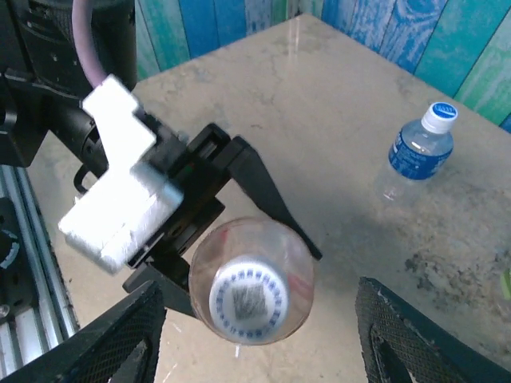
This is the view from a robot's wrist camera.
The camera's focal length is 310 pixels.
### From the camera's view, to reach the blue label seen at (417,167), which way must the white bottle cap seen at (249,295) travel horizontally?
right

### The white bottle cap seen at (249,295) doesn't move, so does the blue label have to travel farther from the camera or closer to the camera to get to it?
closer

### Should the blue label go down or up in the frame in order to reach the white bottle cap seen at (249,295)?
down

